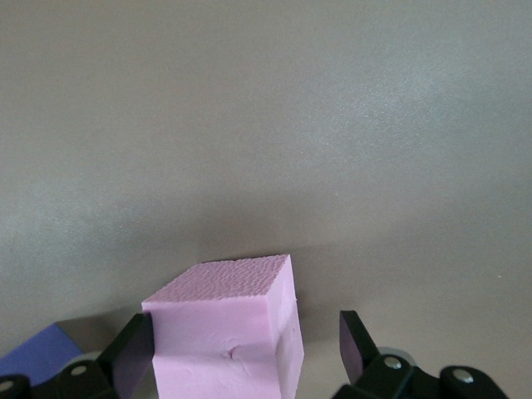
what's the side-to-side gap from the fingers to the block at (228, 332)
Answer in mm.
Left 7 mm

